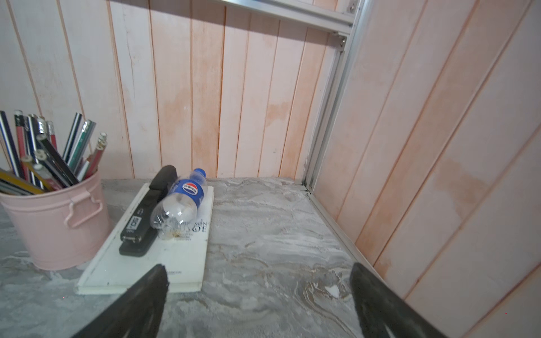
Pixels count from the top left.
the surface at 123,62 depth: 15.1 inches
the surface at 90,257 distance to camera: 10.9 inches
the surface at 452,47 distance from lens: 11.0 inches
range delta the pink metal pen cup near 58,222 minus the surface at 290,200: -9.6 inches
